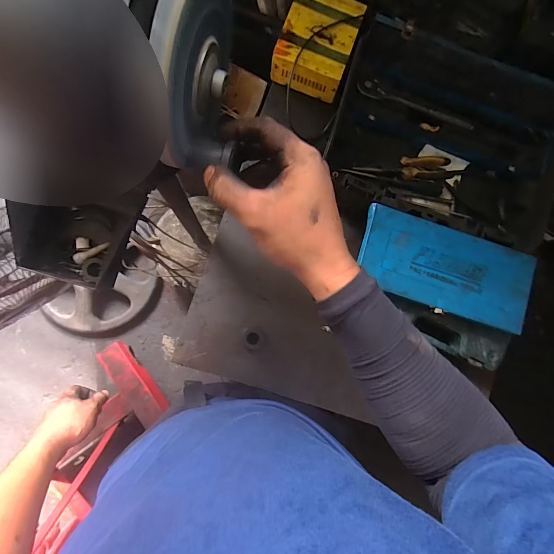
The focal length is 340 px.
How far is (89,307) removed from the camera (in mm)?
1333

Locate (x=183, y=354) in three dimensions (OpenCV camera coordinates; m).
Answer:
(-0.175, 0.146, 0.632)

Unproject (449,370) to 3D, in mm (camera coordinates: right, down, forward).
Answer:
(160, 87, 307)

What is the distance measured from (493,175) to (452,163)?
0.10 m

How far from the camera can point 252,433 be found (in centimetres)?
34.6

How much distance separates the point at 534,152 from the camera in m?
0.67

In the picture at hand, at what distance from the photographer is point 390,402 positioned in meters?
0.30

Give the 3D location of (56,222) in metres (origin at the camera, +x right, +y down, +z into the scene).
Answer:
(-0.284, -0.070, 0.440)

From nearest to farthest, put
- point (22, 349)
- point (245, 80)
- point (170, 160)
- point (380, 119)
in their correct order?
point (170, 160)
point (380, 119)
point (245, 80)
point (22, 349)

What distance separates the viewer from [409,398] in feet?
0.96

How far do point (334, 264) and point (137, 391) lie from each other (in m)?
1.08

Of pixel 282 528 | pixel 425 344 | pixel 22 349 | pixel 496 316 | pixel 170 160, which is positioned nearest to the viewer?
pixel 282 528

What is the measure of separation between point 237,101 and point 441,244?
92.5 centimetres

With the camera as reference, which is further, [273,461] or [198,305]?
[198,305]

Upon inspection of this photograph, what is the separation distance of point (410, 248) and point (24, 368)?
1.48 meters

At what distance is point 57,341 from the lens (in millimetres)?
1351

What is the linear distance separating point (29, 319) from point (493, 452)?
154.3 centimetres

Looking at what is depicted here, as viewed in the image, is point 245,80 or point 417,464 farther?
point 245,80

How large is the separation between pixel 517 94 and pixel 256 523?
81.9 centimetres

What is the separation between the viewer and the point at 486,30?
651 mm

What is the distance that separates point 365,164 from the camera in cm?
72.3

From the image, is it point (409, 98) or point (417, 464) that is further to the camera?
point (409, 98)

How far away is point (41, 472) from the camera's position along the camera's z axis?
43.0 cm
